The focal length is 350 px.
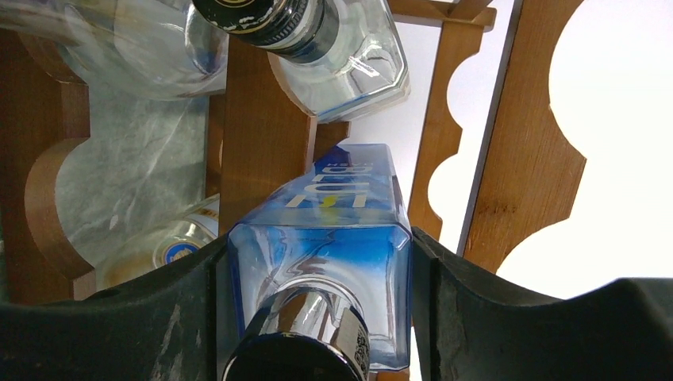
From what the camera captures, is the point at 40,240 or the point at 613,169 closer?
the point at 40,240

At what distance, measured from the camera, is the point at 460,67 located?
32.7 cm

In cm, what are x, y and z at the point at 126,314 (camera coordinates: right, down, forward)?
(-3.8, 2.2, 6.0)

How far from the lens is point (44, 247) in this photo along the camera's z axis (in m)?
0.170

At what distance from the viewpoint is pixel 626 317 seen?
35 mm

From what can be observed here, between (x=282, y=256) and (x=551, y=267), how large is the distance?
49.1cm

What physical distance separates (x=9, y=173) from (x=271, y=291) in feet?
0.495

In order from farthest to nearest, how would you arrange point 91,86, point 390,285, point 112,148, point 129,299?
point 112,148 → point 91,86 → point 390,285 → point 129,299

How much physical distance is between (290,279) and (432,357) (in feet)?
0.154

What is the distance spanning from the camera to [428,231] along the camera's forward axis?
0.355 metres

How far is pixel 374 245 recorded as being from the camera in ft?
0.332

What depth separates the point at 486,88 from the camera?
0.335 metres

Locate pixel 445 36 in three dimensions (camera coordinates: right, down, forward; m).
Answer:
(0.094, -0.139, 0.313)

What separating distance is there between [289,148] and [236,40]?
0.047 metres

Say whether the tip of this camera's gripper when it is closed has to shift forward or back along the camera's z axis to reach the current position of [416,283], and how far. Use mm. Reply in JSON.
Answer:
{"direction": "back", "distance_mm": 32}

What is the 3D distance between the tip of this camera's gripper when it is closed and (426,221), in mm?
224

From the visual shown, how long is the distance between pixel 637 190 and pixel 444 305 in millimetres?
524

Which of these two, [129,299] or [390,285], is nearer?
[129,299]

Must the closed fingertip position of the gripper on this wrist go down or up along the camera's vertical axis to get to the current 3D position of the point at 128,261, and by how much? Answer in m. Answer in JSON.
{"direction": "down", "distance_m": 0.030}

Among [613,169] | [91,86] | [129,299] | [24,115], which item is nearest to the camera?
[129,299]

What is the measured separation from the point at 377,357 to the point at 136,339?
0.070 metres

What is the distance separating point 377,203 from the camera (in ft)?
0.412

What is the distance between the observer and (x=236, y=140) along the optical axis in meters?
0.143

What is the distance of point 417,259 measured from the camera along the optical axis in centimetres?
11.3

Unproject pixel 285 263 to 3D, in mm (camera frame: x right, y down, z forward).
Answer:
(-17, 22, 104)

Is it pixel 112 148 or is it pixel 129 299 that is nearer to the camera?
pixel 129 299

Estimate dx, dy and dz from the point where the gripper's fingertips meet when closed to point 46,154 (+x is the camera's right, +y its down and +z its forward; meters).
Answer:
(-0.132, -0.035, 0.009)
